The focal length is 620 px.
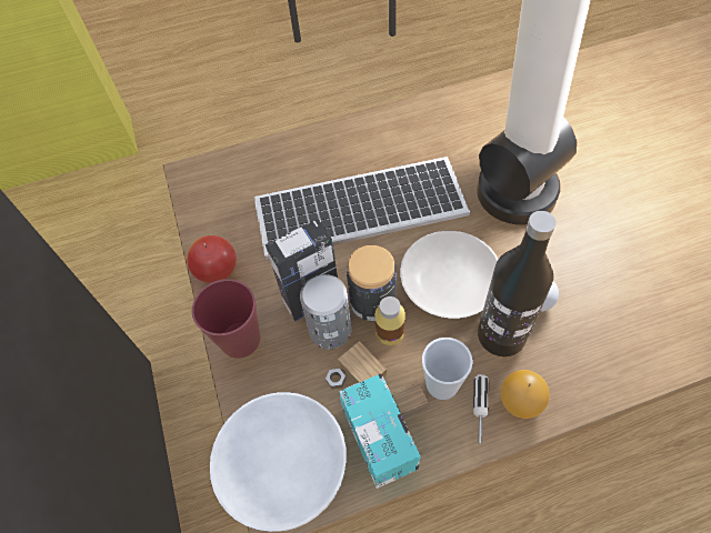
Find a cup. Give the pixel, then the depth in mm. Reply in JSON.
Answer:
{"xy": [446, 366], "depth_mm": 911}

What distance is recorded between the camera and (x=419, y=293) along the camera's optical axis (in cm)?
98.2

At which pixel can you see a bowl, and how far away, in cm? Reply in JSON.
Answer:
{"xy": [448, 273], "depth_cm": 100.6}

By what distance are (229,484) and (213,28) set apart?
216.8 cm

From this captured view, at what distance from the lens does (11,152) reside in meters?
2.02

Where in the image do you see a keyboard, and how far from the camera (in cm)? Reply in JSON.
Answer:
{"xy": [366, 203], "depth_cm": 107.2}

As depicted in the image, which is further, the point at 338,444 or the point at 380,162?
the point at 380,162

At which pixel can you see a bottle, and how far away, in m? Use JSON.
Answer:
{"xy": [518, 290], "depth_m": 0.766}

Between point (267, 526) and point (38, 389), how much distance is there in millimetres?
470

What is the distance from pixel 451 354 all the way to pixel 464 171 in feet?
1.28

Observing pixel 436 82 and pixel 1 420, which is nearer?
pixel 1 420

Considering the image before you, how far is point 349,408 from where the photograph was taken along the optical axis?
0.83m

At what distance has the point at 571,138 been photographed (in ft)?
3.18

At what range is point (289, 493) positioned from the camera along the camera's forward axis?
0.84 m

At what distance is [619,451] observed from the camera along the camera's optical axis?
1.58 meters

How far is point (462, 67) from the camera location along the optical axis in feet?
7.71

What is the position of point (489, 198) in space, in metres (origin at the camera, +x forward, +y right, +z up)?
(1.043, 0.229, 0.116)

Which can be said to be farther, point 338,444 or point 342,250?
point 342,250

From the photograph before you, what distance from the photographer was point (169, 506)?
1504 millimetres

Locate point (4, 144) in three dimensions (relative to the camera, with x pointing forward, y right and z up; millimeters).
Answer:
(1990, -1108, 385)

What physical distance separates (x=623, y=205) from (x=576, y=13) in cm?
42.4
